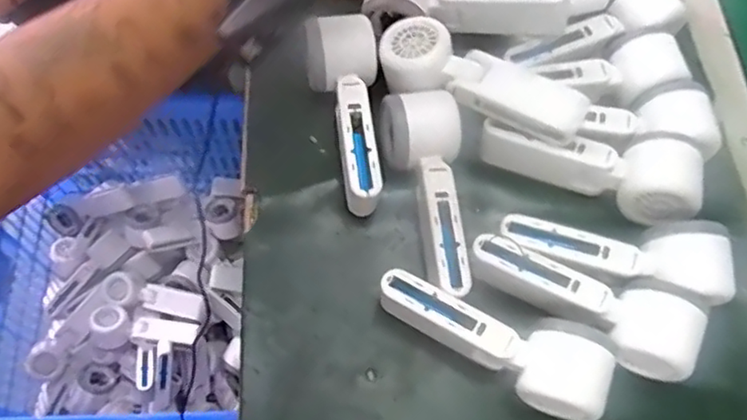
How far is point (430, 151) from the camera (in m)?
0.456
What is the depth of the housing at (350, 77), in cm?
50.4
